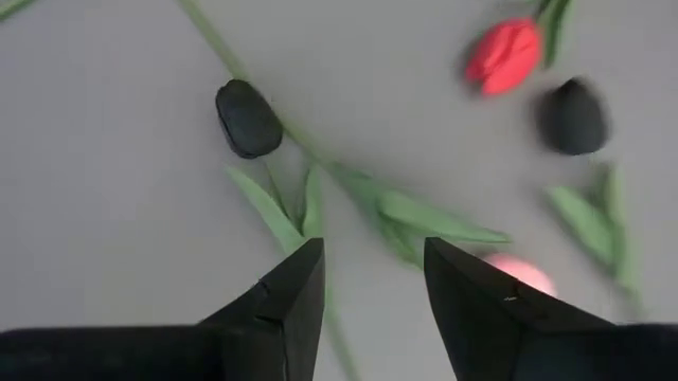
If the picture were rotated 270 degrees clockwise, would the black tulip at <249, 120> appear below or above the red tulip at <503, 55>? below
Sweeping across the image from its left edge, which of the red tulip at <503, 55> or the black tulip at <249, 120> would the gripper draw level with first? the black tulip
